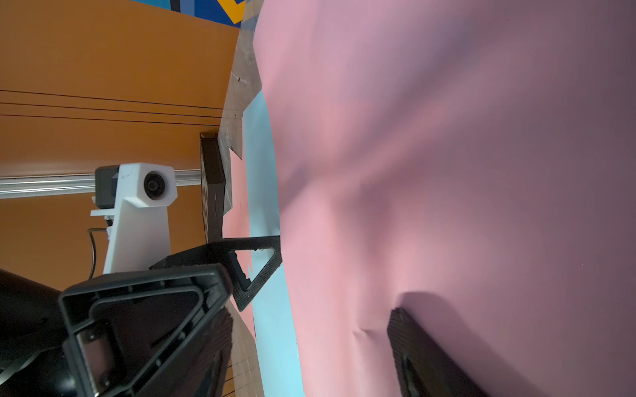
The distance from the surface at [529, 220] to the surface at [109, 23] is 432 mm.
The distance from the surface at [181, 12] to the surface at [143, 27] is 57 mm.
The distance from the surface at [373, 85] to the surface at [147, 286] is 146 mm.
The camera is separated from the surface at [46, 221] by 634 mm.
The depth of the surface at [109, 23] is 278 mm.
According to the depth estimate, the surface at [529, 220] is 58 mm from the camera.
